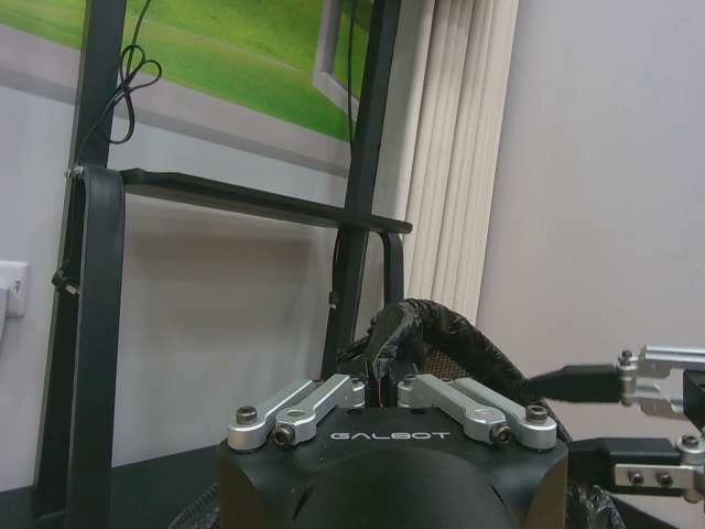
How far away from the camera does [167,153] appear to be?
2.595ft

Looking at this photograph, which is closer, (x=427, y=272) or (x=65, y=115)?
(x=65, y=115)

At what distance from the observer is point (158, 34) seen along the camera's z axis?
75.0 centimetres

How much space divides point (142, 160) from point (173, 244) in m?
0.158

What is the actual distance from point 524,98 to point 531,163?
18.6cm

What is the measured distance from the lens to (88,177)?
51.2 centimetres

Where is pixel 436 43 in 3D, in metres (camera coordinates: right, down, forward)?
(0.192, -0.531, 1.004)

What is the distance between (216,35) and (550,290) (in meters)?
0.963

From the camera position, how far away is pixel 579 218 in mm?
1074

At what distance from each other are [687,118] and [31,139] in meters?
1.244

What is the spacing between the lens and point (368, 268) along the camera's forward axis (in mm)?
1053

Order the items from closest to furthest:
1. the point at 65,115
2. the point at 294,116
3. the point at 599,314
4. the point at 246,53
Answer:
the point at 65,115, the point at 246,53, the point at 294,116, the point at 599,314

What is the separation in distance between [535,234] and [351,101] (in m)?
0.589

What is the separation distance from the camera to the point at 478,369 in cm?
32.7

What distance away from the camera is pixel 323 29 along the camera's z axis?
3.154 ft

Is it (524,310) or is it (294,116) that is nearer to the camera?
(294,116)

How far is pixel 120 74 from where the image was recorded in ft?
2.061

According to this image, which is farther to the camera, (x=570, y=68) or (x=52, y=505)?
(x=570, y=68)

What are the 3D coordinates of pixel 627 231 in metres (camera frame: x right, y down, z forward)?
(0.630, -0.091, 0.996)

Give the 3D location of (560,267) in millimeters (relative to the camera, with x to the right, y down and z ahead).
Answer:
(525, -11, 1104)

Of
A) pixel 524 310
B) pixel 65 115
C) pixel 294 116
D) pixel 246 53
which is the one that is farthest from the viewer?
pixel 524 310

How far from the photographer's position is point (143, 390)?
2.688ft

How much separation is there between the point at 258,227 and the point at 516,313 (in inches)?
28.59
